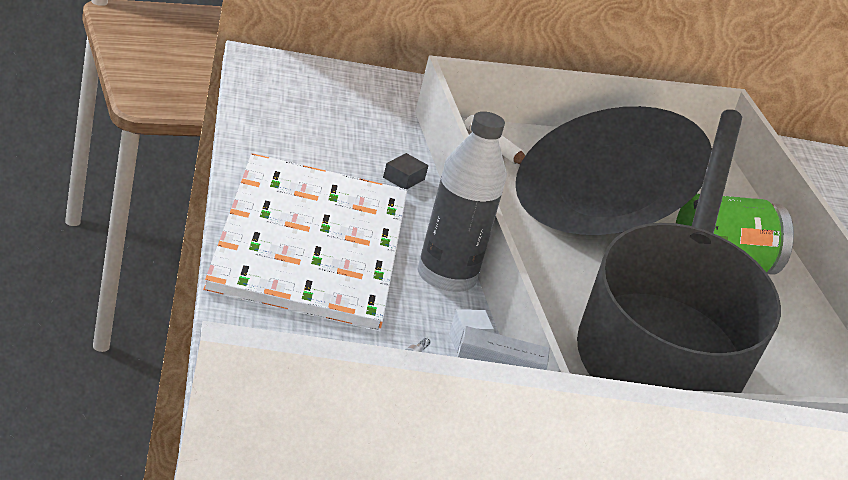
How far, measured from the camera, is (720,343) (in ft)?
5.143

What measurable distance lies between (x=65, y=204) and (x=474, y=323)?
1757 mm

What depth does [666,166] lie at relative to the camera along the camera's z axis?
1.768m

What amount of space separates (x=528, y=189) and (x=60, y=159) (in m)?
1.671

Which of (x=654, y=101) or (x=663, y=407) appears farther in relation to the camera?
(x=654, y=101)

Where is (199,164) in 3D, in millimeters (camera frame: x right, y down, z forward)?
(-292, -98, 2102)

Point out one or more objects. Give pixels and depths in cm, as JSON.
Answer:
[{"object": "bottle", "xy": [465, 208], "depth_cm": 153.8}, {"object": "block", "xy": [405, 171], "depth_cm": 172.9}]

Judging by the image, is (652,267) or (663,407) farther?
(652,267)

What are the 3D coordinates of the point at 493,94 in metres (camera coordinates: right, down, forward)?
(0.081, -0.170, 1.886)

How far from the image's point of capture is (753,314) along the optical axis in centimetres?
153.5

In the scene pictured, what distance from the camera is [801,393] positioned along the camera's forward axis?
1.569 m

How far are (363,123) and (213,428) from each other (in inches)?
34.19

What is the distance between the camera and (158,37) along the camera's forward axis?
9.001 ft

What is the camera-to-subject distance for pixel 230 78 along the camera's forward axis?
1.858m

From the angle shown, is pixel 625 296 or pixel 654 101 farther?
pixel 654 101

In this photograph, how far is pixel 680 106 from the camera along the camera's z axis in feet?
6.388

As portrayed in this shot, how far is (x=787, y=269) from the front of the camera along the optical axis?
1.764 metres

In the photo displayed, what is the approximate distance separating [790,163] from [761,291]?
34.6 centimetres
